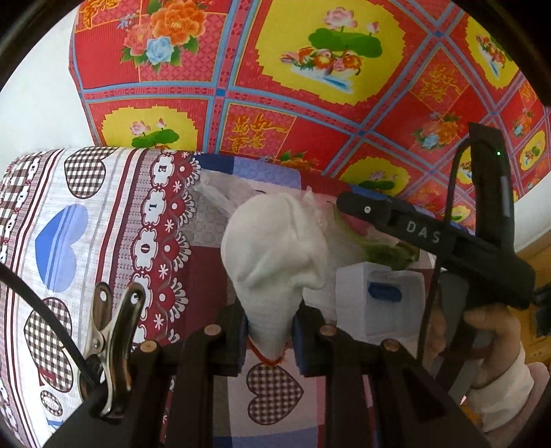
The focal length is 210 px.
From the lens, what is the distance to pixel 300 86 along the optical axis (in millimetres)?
141

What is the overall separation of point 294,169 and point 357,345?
0.196m

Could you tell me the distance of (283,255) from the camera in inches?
3.25

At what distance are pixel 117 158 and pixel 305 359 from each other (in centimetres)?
22.3

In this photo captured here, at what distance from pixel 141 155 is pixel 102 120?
6.2 centimetres

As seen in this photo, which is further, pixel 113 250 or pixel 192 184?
pixel 192 184

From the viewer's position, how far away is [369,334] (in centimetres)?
16.7

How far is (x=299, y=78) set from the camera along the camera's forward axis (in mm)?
134

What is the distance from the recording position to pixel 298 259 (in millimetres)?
84

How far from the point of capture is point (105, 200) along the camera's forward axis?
0.148 metres

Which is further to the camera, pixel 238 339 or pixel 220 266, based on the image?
pixel 220 266

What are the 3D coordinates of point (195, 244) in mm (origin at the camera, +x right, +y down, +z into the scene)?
(-57, 8, 160)

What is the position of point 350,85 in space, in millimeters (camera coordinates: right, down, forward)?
(69, -124, 136)

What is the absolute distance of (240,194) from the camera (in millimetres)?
190

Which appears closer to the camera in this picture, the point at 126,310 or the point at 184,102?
the point at 126,310

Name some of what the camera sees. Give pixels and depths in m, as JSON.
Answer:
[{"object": "white crumpled wad", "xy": [272, 255], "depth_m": 0.082}, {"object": "blue label", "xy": [385, 292], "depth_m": 0.177}, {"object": "patterned bedspread", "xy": [113, 227], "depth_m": 0.143}]

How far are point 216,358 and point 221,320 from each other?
2.2 centimetres

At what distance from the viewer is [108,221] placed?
14.3 centimetres
